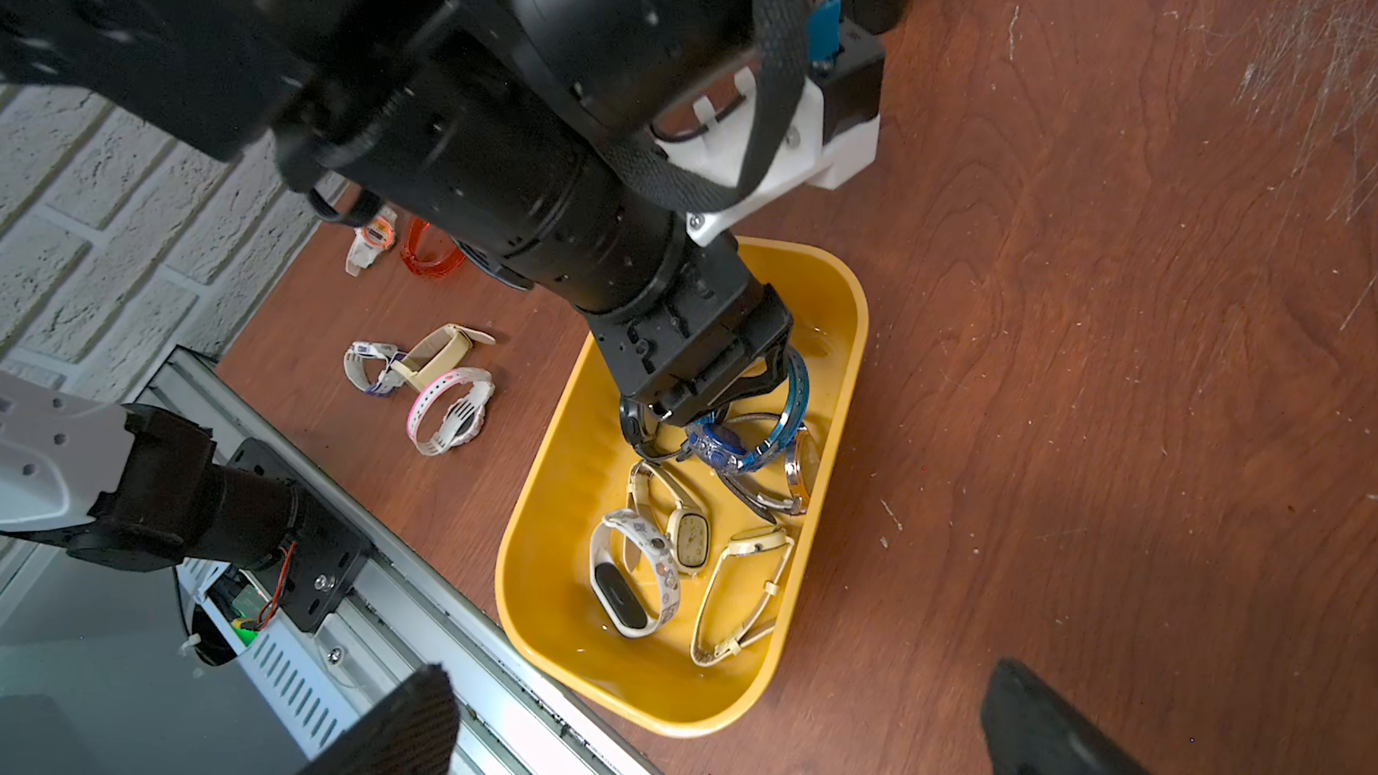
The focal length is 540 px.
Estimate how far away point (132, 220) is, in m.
0.532
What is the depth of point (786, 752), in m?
0.277
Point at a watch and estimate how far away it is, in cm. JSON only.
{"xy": [623, 606], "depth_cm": 30.7}
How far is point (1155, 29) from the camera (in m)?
0.373
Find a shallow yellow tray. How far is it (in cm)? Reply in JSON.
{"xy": [644, 679], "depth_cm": 27.9}
